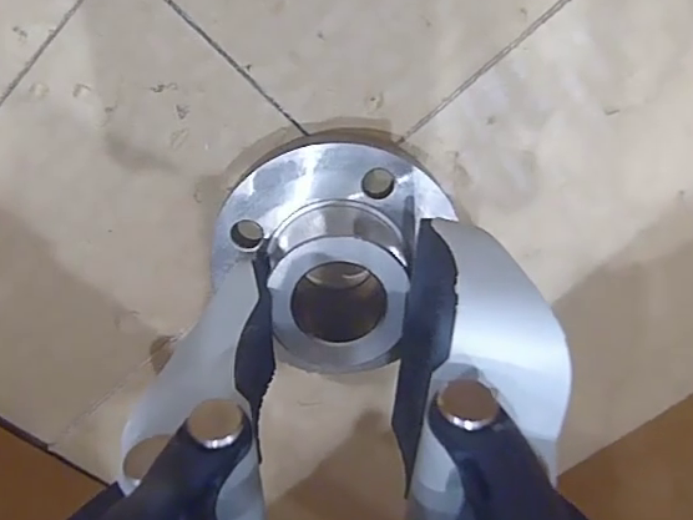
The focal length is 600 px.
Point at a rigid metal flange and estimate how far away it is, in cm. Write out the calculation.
Position in the image: (335, 208)
Endpoints: (224, 204), (408, 283)
Size in the image = √((408 - 224)² + (283 - 204)²) = 200 px
Physical size ≈ 4.2 cm
Distance = focal length × physical size / size in the image = 600 × 4.2 / 200 = 12.6 cm
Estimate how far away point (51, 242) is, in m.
0.13
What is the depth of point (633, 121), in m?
0.12
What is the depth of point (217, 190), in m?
0.13
